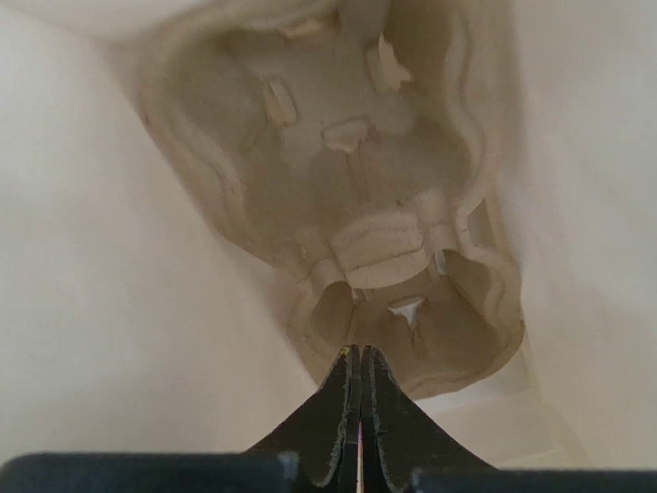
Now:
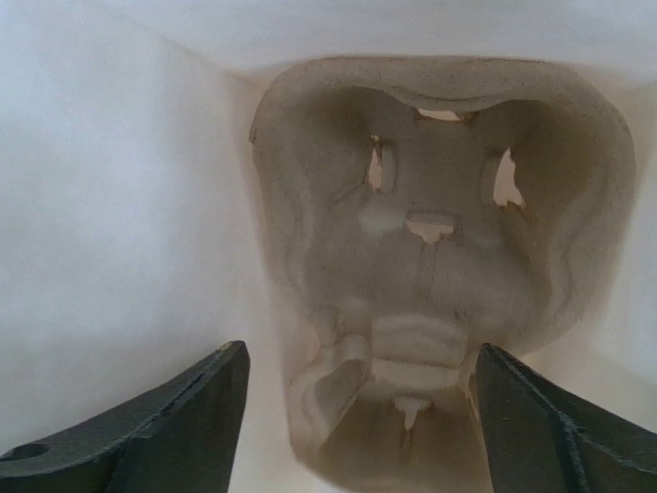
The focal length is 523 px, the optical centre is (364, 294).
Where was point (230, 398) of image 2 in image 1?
on the gripper
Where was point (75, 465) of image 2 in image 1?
on the gripper
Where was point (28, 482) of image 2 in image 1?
on the gripper
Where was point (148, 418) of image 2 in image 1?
on the gripper
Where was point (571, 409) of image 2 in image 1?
on the gripper
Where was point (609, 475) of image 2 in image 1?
on the gripper
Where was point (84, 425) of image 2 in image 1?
on the gripper
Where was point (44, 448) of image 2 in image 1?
on the gripper
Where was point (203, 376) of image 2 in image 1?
on the gripper
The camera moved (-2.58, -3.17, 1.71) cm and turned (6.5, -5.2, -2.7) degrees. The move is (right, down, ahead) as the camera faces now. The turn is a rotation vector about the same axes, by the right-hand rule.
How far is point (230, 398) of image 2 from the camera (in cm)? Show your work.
Match in image 1: it moves with the camera, so can't triangulate
Estimated depth: about 12.9 cm
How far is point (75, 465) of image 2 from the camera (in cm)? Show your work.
Match in image 1: it moves with the camera, so can't triangulate
Estimated depth: about 6.3 cm
